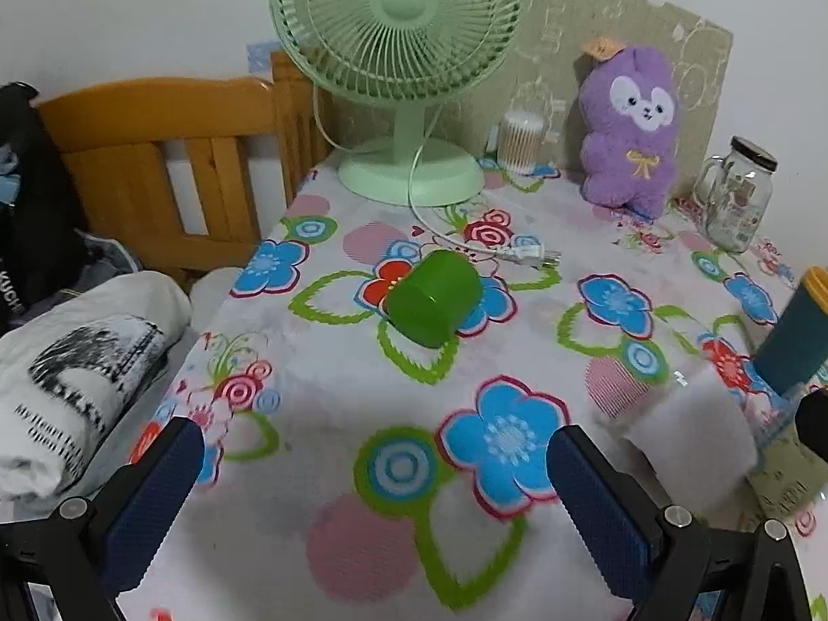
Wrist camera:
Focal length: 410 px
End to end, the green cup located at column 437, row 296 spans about 7 cm.
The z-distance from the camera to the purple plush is 37 cm.
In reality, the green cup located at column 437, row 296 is 5 cm wide.
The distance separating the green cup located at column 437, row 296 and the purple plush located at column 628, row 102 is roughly 36 cm.
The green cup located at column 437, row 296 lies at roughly 26 cm from the camera.
